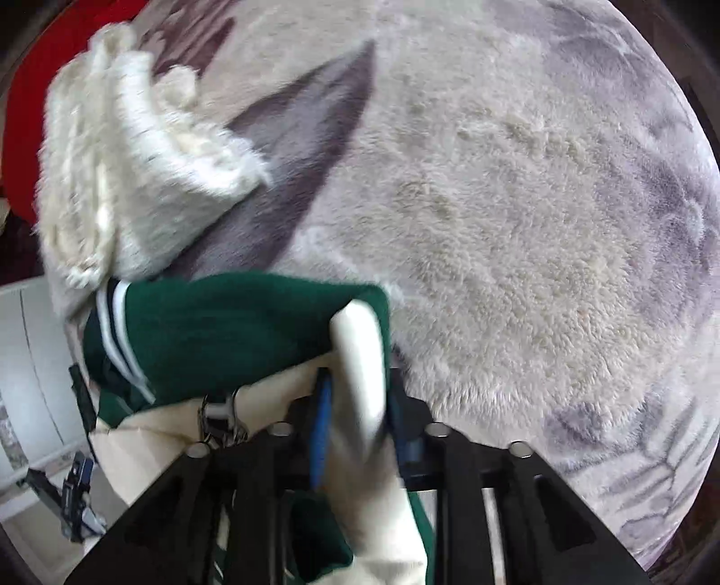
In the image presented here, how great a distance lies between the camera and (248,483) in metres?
0.053

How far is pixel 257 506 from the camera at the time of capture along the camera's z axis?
0.151 feet

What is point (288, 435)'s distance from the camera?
0.236 ft

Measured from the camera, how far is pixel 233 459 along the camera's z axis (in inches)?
2.53

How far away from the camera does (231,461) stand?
0.063 meters

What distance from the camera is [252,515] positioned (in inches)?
1.69

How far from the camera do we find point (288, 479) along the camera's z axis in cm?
6.2
